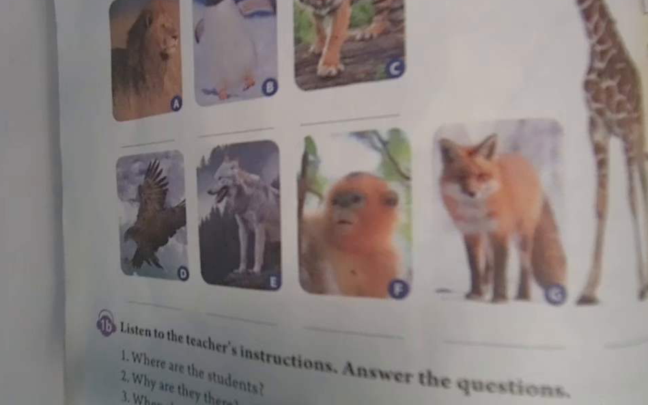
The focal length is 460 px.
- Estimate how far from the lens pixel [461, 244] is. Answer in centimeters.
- 9cm
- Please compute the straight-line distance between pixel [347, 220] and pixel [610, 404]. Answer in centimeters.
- 5cm
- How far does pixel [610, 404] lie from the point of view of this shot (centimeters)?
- 10cm
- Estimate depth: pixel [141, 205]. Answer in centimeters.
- 11cm
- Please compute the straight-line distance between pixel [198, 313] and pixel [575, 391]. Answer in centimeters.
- 7cm
